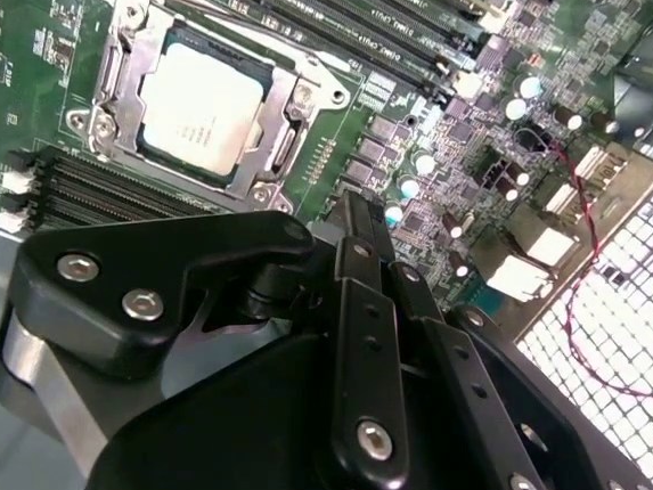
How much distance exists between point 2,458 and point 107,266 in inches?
4.16

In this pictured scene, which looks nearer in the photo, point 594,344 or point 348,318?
point 348,318

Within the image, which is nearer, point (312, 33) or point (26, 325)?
point (26, 325)

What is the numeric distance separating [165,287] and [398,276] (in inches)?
2.53

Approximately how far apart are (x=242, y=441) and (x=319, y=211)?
0.153 m

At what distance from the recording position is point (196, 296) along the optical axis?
0.315ft

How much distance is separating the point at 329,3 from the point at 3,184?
149mm

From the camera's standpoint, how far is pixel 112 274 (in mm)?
73

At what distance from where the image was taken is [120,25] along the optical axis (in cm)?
16.5

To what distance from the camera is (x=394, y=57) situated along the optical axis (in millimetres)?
175

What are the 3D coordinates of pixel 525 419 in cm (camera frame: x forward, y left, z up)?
(9.8, -4.4, -3.8)

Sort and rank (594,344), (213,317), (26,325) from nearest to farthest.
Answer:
1. (26,325)
2. (213,317)
3. (594,344)

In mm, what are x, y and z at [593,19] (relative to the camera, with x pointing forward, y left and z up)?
(171, -101, 85)

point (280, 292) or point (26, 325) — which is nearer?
point (26, 325)

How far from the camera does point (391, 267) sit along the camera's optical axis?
125 mm

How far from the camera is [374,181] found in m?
0.202

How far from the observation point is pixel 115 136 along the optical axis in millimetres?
186

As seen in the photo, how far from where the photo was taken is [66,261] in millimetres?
71

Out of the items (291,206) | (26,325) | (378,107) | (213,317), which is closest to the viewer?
(26,325)

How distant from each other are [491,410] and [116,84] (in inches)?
6.81

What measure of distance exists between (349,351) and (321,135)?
0.131 metres

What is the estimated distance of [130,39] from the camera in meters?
0.167

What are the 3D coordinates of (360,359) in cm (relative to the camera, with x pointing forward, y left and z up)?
(7.7, -0.6, -2.0)
